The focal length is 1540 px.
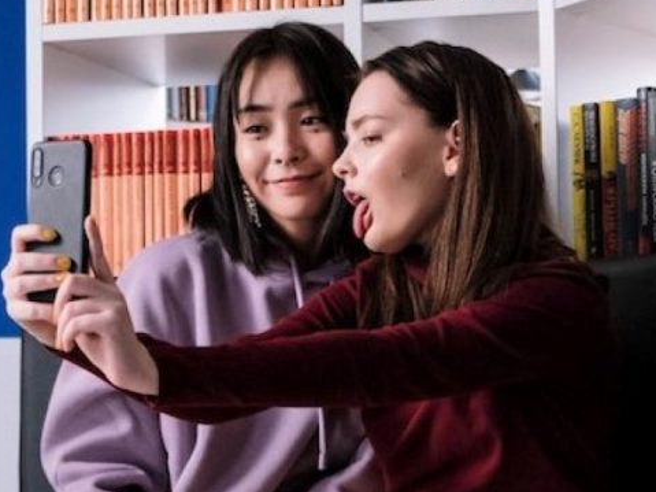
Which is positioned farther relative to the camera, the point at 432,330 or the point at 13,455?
the point at 13,455

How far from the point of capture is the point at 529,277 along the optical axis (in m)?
1.56

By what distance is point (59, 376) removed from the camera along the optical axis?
1.95 meters

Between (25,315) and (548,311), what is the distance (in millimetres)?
500

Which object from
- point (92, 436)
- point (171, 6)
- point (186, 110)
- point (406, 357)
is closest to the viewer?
point (406, 357)

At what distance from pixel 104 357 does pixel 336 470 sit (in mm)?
618

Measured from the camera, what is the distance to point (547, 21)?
2.18 meters

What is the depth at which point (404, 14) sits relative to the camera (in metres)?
2.25

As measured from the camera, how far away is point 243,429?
1.84m

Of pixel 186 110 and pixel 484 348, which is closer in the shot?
pixel 484 348

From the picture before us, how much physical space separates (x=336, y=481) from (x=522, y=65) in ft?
3.37

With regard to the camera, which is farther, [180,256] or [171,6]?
[171,6]

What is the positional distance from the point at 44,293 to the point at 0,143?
6.38 feet

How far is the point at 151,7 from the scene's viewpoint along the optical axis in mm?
2421

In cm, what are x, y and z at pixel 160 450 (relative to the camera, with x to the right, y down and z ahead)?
(-20, 25, 189)

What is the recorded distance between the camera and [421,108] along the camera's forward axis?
1655mm

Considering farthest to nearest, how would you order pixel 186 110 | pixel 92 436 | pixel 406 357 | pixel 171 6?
pixel 186 110 → pixel 171 6 → pixel 92 436 → pixel 406 357

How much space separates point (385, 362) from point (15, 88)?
202cm

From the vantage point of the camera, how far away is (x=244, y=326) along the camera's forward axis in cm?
193

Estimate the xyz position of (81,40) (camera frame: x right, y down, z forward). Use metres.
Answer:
(-0.38, -0.32, 2.41)

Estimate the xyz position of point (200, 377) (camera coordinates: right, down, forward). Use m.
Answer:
(-0.11, 0.11, 1.32)

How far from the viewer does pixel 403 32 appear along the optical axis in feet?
7.70

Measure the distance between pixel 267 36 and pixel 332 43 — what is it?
83 mm
